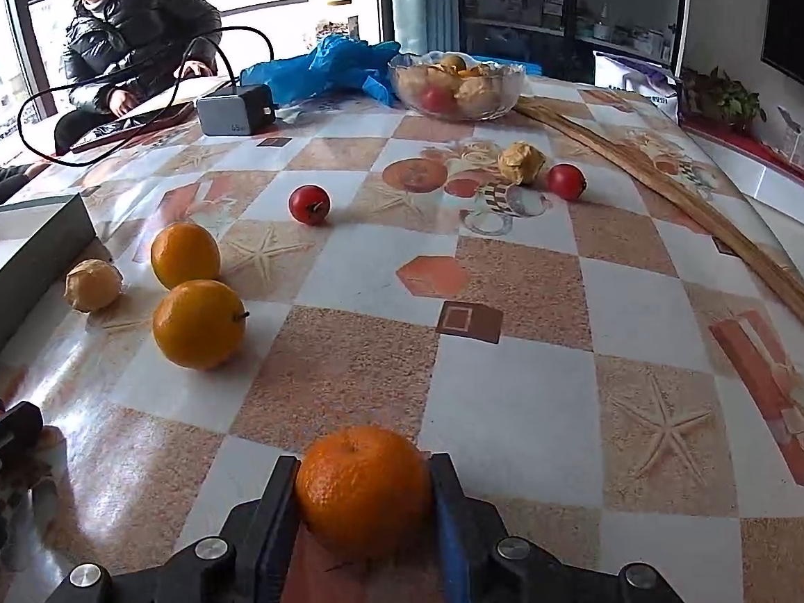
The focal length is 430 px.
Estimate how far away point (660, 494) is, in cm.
11.5
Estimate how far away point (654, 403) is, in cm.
13.7
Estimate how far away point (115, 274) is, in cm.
18.9
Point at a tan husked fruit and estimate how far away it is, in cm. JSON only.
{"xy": [92, 288], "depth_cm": 17.9}
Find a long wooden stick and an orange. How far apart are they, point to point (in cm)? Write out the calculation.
Long wooden stick: at (652, 178), depth ≈ 24.0 cm
Orange: at (362, 483), depth ≈ 9.8 cm
Difference across the image ≈ 26.2 cm
Depth difference = 24.0 − 9.8 = 14.2 cm
Distance = √(difference across the image² + depth difference²) = √(26.2² + 14.2²) = 29.8 cm
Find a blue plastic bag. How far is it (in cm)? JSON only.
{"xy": [343, 62], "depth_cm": 36.7}
